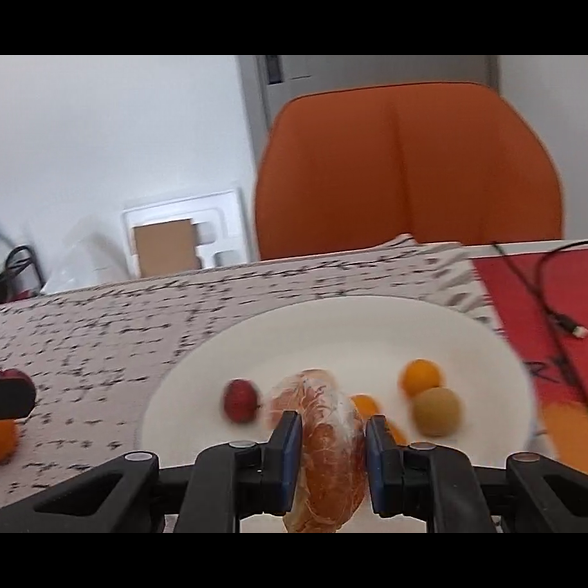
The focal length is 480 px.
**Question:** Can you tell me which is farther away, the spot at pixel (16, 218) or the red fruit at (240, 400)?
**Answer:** The spot at pixel (16, 218).

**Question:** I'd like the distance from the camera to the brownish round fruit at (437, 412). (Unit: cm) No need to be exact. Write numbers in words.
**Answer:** Twenty-three centimetres.

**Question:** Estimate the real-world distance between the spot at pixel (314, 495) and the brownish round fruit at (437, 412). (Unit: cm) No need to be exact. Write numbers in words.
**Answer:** Thirteen centimetres.

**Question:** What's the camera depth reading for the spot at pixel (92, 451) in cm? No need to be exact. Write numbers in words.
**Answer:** Twenty-eight centimetres.

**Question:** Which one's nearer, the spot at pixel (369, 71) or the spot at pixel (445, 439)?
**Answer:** The spot at pixel (445, 439).

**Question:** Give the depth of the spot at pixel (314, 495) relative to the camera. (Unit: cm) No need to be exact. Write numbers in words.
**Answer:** Twelve centimetres.

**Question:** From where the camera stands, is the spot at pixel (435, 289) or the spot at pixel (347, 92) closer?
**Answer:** The spot at pixel (435, 289).

